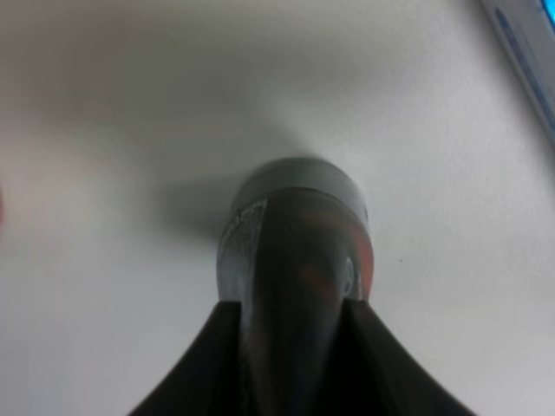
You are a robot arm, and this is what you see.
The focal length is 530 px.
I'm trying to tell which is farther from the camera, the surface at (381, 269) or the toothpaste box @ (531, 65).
surface at (381, 269)
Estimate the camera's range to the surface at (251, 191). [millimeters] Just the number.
175
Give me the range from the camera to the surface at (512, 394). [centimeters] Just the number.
21.5
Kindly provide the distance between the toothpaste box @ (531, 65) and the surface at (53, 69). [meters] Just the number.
0.139
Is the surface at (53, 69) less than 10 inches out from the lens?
yep
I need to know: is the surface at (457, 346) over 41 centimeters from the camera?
nope
